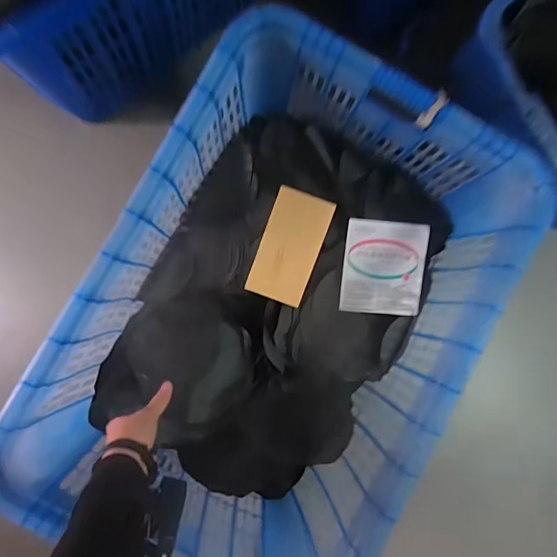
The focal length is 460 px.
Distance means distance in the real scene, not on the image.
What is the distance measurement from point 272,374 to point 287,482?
0.781 feet

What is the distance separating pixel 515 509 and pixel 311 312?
138.1 centimetres

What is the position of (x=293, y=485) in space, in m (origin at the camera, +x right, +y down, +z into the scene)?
(0.029, 0.406, 0.894)

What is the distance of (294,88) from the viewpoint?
760 millimetres

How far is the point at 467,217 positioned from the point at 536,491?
4.449 feet

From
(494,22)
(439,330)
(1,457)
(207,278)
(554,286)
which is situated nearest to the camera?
(1,457)

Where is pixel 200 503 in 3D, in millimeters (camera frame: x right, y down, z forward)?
(-133, 383, 778)

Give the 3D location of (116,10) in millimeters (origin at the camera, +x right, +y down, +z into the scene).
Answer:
(-243, -402, 683)

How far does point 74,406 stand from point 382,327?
0.531 meters

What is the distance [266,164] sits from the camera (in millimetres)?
793

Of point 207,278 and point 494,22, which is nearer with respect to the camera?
point 494,22

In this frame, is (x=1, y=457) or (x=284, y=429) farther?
(x=284, y=429)

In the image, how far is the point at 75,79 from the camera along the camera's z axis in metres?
0.761

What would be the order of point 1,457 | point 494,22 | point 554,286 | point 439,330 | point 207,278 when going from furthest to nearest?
point 554,286, point 207,278, point 439,330, point 494,22, point 1,457

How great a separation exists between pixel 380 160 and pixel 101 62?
512 mm

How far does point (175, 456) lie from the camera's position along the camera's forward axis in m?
0.882

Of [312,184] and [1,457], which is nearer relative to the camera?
[1,457]

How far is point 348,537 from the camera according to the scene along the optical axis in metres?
0.633

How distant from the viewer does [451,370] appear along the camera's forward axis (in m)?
0.631

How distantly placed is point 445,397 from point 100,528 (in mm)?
441

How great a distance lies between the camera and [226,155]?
2.648 ft

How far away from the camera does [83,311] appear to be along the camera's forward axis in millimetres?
576

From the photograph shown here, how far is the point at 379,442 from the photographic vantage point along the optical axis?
0.713 m
